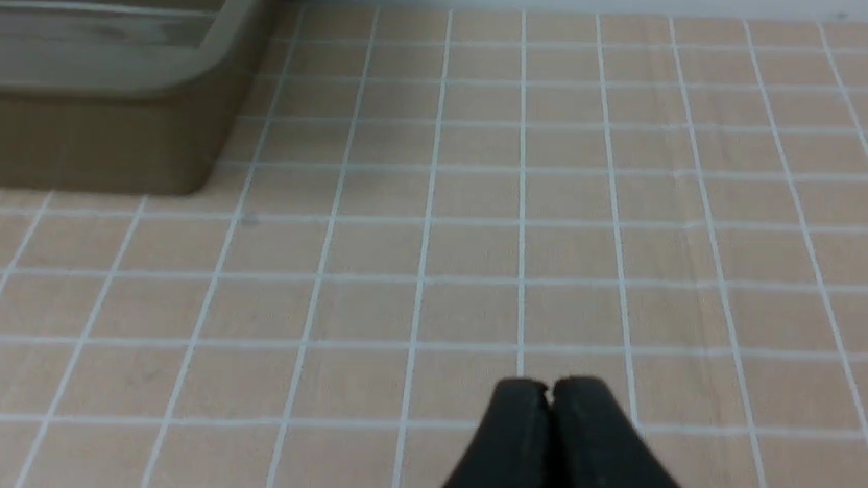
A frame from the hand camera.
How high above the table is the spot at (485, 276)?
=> It's 0.000 m up.
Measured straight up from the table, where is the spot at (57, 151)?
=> It's 0.036 m up.
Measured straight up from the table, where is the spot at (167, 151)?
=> It's 0.038 m up.
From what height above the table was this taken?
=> It's 0.337 m up.
